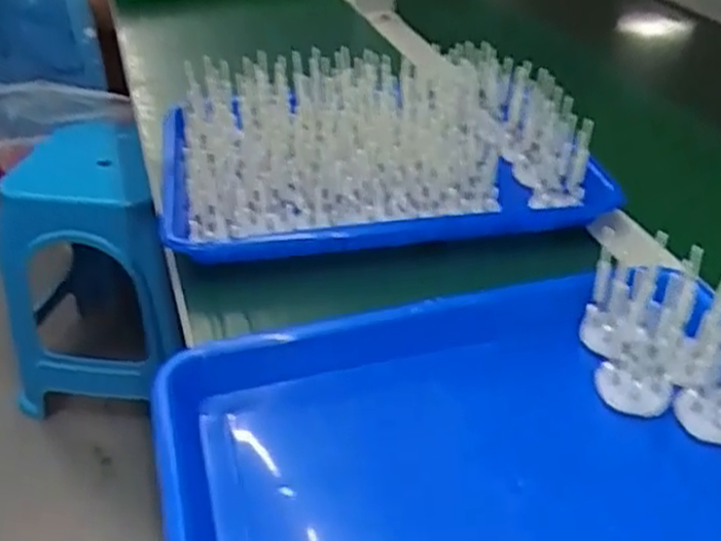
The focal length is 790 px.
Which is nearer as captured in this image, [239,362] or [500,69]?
[239,362]

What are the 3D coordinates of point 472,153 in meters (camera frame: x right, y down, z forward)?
(0.088, -0.092, 0.622)

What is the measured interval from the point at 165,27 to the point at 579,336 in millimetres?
762

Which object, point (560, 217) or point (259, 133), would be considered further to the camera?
point (259, 133)

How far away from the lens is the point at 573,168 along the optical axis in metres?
0.57

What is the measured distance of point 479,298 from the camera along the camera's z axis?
0.47 meters

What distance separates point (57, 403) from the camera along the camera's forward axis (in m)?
1.49

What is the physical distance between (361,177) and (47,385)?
3.549 ft

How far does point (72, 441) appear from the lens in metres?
1.55

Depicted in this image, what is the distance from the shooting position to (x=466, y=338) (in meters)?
0.47

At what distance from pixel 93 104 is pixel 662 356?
4.443 ft

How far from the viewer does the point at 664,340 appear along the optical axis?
42.9 centimetres

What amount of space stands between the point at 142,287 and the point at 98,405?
0.959ft

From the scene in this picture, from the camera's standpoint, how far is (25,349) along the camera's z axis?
1.47 m

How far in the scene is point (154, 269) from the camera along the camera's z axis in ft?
4.33

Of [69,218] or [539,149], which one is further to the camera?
[69,218]

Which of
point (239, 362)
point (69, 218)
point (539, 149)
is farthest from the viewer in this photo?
point (69, 218)

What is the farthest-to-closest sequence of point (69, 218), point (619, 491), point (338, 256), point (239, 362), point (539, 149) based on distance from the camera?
point (69, 218) → point (539, 149) → point (338, 256) → point (619, 491) → point (239, 362)

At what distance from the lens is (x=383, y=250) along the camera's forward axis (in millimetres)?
566

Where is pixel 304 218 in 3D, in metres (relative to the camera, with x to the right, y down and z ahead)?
(-0.040, -0.038, 0.579)

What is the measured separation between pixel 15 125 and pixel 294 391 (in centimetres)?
139.7

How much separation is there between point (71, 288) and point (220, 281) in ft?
4.68

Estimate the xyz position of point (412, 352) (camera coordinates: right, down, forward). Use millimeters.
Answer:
(31, 48, 463)
